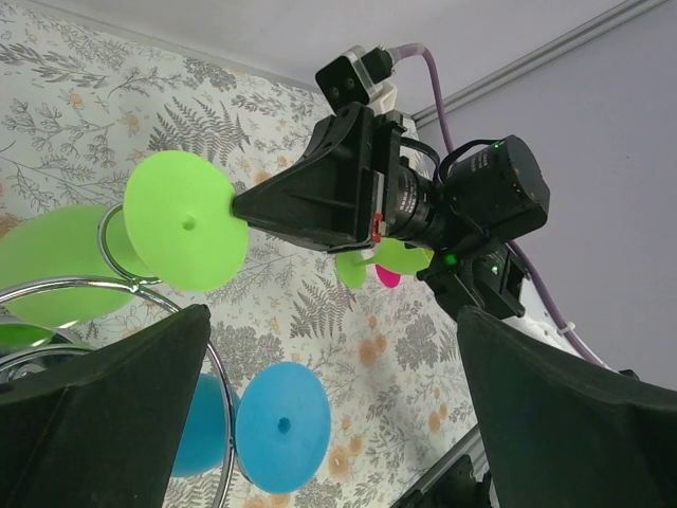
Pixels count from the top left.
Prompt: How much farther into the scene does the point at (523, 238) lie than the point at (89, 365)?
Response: 82.8 cm

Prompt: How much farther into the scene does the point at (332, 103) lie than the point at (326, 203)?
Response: 6.5 cm

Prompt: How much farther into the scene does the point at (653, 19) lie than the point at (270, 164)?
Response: 10.9 cm

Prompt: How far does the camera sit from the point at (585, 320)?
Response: 85.2 cm

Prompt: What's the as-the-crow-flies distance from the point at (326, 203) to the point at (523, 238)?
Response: 76.8 cm

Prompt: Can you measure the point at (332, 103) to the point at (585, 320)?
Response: 77.4 cm

